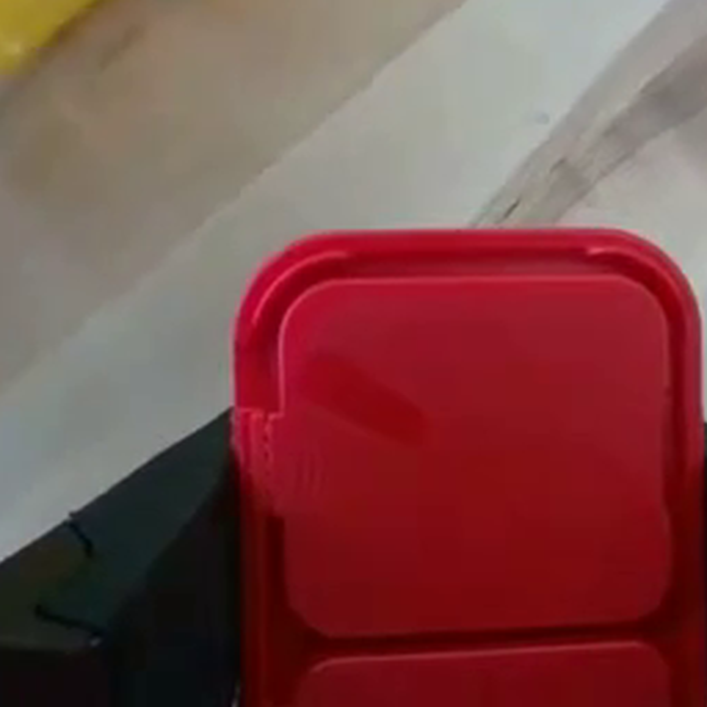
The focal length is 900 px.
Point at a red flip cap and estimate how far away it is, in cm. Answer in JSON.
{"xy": [470, 465], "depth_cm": 8.5}
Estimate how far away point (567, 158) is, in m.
0.210
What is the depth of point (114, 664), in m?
0.060
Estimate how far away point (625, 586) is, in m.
0.085
